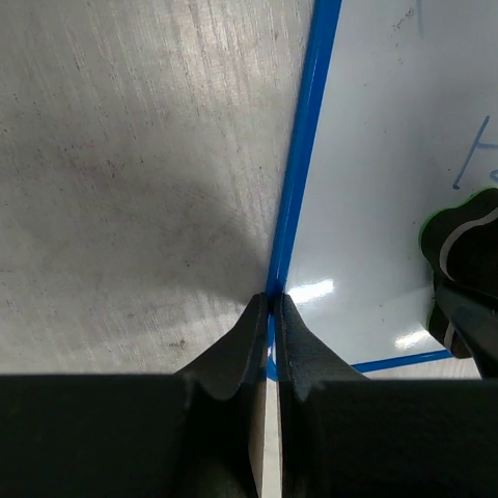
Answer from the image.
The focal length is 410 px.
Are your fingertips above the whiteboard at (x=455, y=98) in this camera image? no
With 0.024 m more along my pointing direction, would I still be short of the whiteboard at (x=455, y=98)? yes
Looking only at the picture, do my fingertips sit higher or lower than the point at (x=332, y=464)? higher
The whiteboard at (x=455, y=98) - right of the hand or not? yes
